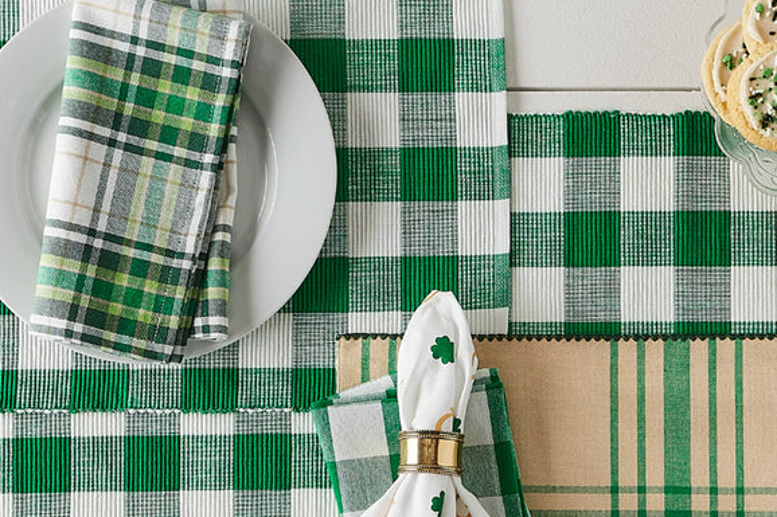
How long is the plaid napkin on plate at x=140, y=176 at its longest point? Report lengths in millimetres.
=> Roughly 238 millimetres
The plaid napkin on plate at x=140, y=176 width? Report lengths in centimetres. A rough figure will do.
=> Roughly 11 centimetres
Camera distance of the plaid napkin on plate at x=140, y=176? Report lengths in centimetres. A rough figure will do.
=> Roughly 89 centimetres
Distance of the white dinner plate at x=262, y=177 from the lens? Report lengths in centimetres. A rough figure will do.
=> Roughly 94 centimetres
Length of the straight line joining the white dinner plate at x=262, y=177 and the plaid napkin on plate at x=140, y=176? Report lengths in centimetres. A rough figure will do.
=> Roughly 9 centimetres
